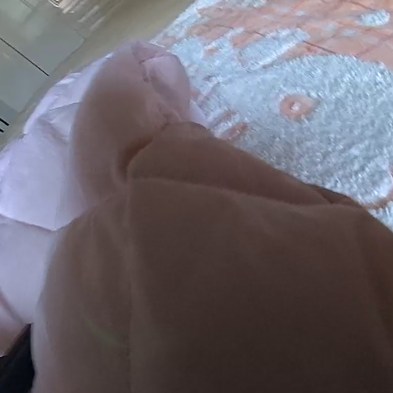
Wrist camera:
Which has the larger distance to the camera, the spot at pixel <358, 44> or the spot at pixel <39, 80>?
The spot at pixel <39, 80>

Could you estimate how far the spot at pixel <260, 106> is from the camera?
Around 191 mm

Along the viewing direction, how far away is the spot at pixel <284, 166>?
Around 150 mm

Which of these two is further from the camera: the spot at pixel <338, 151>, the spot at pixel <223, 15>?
The spot at pixel <223, 15>

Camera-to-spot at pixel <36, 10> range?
Around 1771 mm

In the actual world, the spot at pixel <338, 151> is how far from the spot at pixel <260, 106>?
Around 72 mm

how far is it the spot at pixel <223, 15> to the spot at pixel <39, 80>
Around 2267 mm

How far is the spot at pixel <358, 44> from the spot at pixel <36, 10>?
Around 2411 mm

